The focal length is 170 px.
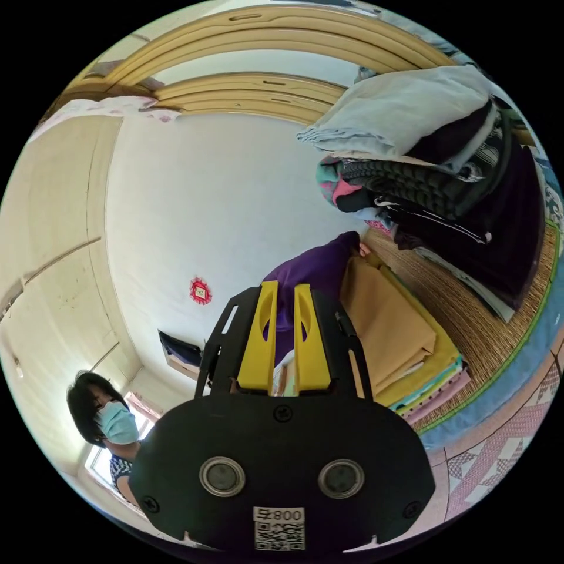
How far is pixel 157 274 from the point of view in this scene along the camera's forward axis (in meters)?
1.610

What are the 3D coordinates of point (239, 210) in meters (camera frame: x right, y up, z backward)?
(-0.349, 0.571, -1.153)

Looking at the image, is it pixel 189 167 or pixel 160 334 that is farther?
pixel 160 334

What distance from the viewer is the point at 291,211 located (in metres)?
1.102

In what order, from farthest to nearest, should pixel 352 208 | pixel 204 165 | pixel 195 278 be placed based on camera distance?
pixel 195 278, pixel 204 165, pixel 352 208

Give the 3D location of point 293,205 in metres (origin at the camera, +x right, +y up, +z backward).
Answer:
(0.055, 0.560, -1.082)

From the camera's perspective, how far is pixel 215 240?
1301 millimetres

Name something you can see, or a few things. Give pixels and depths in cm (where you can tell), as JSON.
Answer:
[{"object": "red wall ornament", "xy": [200, 291], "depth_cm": 159.8}, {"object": "straw mat", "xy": [499, 329]}, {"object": "white wall", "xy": [223, 205], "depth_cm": 114.5}]

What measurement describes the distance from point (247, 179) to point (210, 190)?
32.2 centimetres

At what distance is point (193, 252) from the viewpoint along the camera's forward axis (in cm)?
138.8

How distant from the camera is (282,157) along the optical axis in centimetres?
92.4

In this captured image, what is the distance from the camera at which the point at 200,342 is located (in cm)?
204.2

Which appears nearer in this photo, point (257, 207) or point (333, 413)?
point (333, 413)

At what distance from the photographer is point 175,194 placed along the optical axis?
1.132 metres

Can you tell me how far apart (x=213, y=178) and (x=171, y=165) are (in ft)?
1.577

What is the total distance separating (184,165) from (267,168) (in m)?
0.722

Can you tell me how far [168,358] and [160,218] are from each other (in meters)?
2.839

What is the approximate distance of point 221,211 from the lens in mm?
1170
